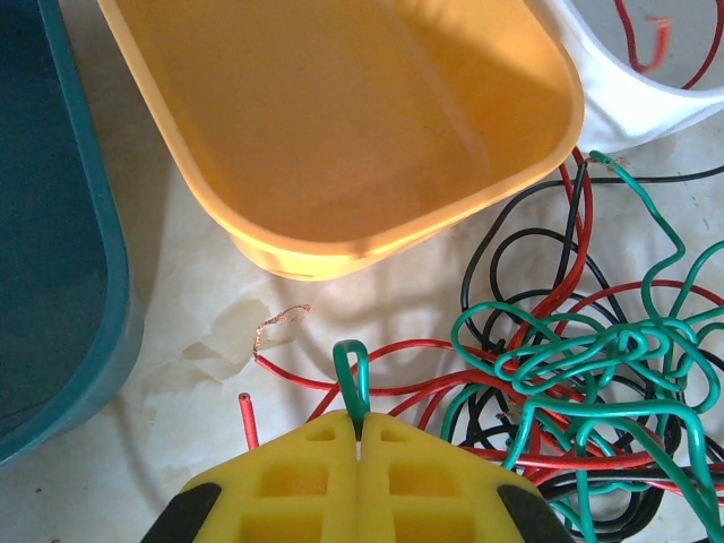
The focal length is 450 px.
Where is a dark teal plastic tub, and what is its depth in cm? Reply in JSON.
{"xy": [71, 316], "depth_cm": 17.8}
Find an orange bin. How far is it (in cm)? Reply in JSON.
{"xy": [337, 129], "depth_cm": 22.8}
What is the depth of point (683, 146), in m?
0.272
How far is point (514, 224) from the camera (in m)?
0.233
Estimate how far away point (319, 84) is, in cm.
23.5
